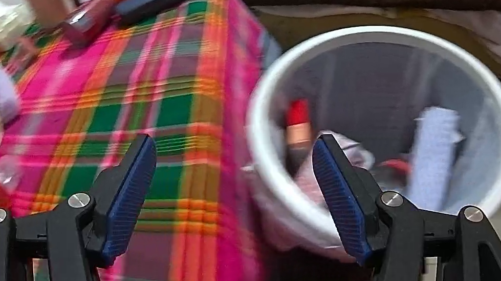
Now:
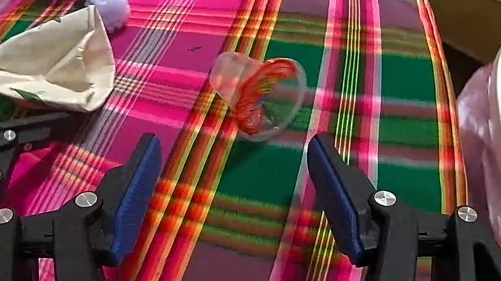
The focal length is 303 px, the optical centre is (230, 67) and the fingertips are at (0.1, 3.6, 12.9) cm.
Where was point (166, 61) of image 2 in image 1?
[39, 131]
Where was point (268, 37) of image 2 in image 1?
[96, 105]
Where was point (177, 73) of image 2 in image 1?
[44, 137]
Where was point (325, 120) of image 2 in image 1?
[114, 148]
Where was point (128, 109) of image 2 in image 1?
[18, 161]
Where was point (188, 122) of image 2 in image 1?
[47, 163]
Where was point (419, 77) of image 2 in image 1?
[181, 108]
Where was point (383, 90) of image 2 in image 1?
[157, 122]
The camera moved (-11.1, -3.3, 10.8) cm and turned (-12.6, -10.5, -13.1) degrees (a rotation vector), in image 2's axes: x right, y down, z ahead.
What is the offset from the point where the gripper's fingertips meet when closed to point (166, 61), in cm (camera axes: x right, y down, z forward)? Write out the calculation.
Match in image 1: (39, 131)
Lens distortion: too large to triangulate
Depth ≈ 20.2 cm
Right of the camera = (x - centre x) × depth / focal length = (166 - 230) × 20.2 / 303 = -4.3 cm
Down from the camera = (y - centre y) × depth / focal length = (61 - 67) × 20.2 / 303 = -0.4 cm
Offset = (right, down, depth) - fingertips = (-4.3, -0.4, 20.2) - (0.1, 3.6, 12.9) = (-4.4, -4.0, 7.3) cm
Between the fingers? no
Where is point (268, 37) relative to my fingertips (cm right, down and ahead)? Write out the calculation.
Match in image 1: (96, 105)
Lens distortion: too large to triangulate
Depth ≈ 20.2 cm
Right of the camera = (x - centre x) × depth / focal length = (268 - 230) × 20.2 / 303 = 2.5 cm
Down from the camera = (y - centre y) × depth / focal length = (37 - 67) × 20.2 / 303 = -2.0 cm
Offset = (right, down, depth) - fingertips = (2.5, -2.0, 20.2) - (0.1, 3.6, 12.9) = (2.4, -5.6, 7.3) cm
Between the fingers? no
